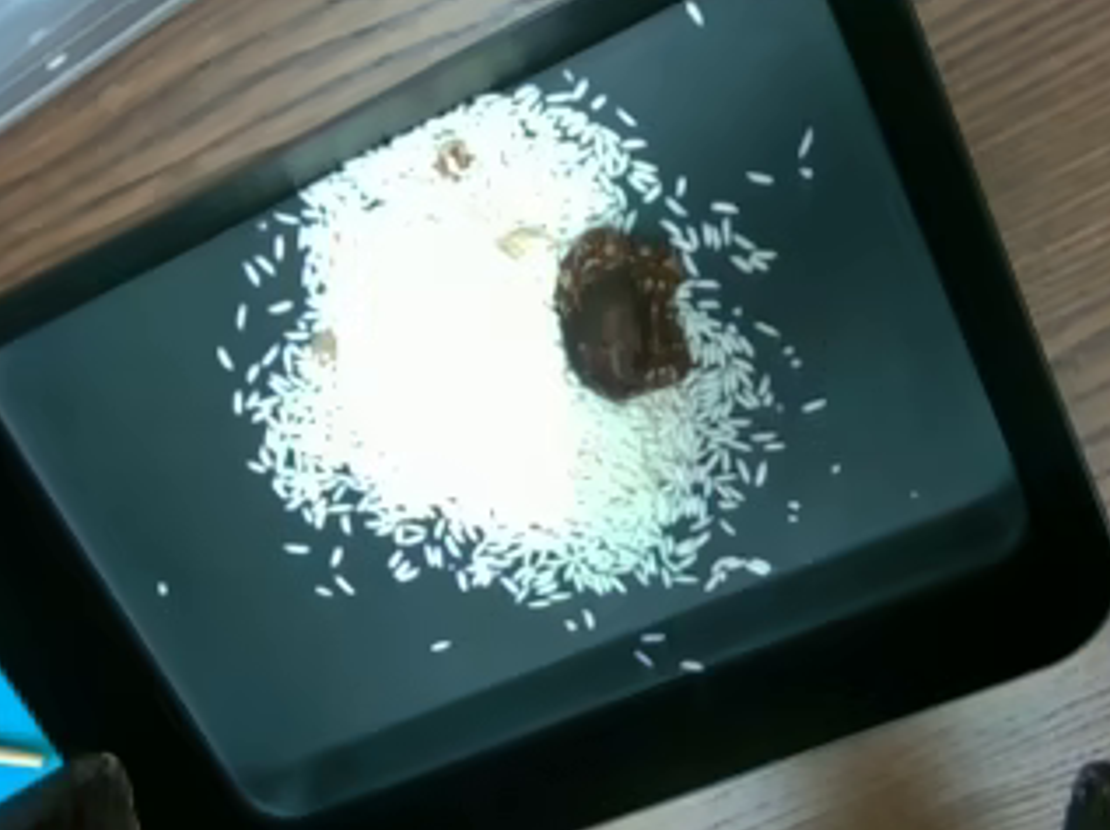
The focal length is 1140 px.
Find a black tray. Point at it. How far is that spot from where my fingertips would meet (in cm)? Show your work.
Where the fingertips would meet: at (590, 822), depth: about 9.5 cm
Black tray: at (348, 761), depth: about 34.5 cm
Forward = object depth - fingertip depth = 34.5 - 9.5 = 25.0 cm
Right of the fingertips: about -7.4 cm
Down from the fingertips: about 7.4 cm
Straight-line distance = sqrt(forward^2 + right^2 + down^2) = sqrt(25.0^2 + (-7.4)^2 + 7.4^2) = 27.1 cm
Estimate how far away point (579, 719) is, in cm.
33.2
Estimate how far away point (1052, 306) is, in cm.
28.8
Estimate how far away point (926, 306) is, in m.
0.289
